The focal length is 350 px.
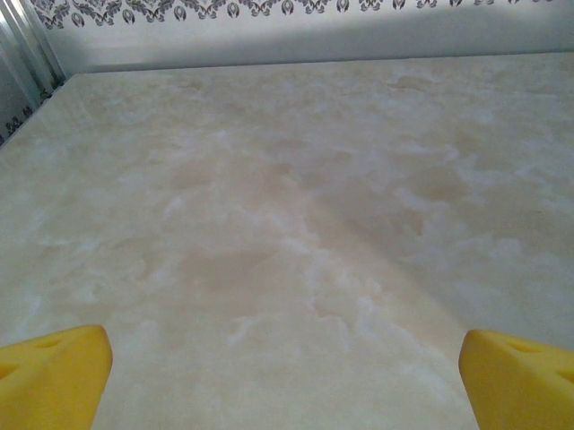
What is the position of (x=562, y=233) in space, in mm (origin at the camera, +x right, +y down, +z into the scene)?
(163, 9, 202)

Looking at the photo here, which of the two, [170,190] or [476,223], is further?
[170,190]

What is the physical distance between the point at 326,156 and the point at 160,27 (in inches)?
10.86

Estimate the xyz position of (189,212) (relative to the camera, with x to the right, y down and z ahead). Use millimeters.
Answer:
(-60, -3, 233)

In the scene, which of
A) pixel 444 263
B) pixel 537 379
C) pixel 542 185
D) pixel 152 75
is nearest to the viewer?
pixel 537 379

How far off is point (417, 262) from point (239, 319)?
10.1 cm

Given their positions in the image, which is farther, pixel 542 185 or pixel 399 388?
pixel 542 185

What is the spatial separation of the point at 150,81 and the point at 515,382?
15.63 inches

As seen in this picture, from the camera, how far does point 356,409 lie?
14.6cm

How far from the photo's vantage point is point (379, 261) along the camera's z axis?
0.20m

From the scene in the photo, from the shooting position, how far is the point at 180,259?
0.21 meters

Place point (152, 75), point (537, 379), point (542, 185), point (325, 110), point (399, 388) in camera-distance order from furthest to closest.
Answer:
point (152, 75)
point (325, 110)
point (542, 185)
point (399, 388)
point (537, 379)

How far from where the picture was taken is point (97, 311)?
186 millimetres

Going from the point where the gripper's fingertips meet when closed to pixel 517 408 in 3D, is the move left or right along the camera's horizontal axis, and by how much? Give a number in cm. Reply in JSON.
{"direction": "right", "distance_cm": 4.9}

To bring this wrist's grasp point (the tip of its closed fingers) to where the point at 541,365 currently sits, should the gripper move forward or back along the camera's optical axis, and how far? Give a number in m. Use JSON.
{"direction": "back", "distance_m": 0.023}

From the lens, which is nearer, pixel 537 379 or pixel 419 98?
pixel 537 379

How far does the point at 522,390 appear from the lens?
7.1 cm

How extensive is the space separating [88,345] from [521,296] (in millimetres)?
192

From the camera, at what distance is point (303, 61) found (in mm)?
418

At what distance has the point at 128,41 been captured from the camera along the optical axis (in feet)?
1.34

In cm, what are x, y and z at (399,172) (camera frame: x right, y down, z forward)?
(8.3, -3.2, 24.8)

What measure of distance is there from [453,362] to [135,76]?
0.39 meters

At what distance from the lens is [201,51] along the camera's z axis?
0.41 m

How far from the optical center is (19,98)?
1.346 ft

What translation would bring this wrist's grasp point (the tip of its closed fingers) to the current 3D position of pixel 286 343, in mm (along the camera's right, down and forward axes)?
(2, 26, 74)

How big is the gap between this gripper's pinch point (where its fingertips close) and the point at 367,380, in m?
0.08

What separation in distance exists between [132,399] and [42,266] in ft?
0.36
